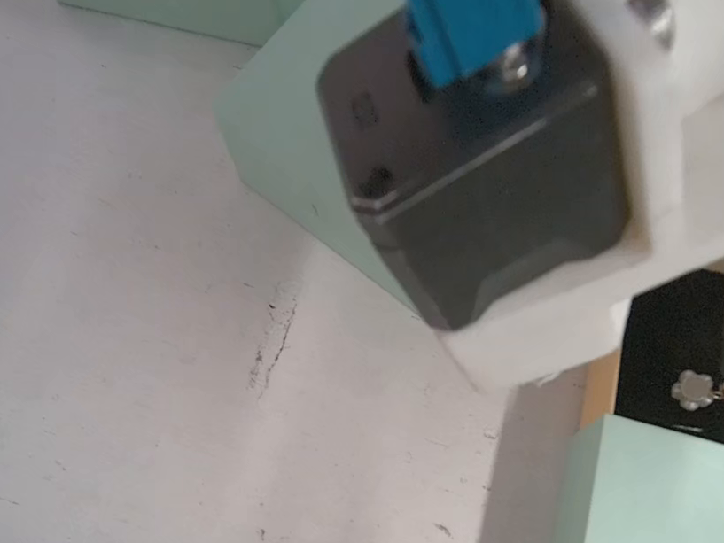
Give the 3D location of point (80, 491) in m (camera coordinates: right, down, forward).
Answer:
(-0.088, 0.065, 0.182)

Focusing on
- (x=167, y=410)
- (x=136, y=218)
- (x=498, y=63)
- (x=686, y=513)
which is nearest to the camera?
(x=498, y=63)

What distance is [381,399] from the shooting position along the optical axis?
193 mm

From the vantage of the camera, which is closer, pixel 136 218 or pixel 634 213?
pixel 634 213

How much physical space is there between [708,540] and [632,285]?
0.107 metres

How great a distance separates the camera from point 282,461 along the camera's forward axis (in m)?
0.186

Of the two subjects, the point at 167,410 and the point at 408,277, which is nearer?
the point at 408,277

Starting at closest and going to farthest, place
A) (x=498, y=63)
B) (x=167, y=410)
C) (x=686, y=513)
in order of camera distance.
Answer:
(x=498, y=63) → (x=686, y=513) → (x=167, y=410)

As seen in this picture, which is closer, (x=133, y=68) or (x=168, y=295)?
(x=168, y=295)

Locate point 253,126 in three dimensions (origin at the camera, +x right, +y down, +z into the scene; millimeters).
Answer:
(-32, -39, 188)

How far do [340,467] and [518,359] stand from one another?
110 millimetres

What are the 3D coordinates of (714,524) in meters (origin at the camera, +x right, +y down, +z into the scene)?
(0.094, 0.063, 0.148)

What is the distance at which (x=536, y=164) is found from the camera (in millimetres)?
67

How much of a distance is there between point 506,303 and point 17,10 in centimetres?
23.7

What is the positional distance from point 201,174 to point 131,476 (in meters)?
0.100

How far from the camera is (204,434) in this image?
188 millimetres

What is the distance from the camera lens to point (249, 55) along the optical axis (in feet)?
0.770

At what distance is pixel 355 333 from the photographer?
0.659ft

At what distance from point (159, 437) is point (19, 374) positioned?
5.0cm

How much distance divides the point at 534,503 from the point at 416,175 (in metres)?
0.151

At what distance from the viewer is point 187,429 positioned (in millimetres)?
189

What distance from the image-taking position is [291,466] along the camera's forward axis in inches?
7.30

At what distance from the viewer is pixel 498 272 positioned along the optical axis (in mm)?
77
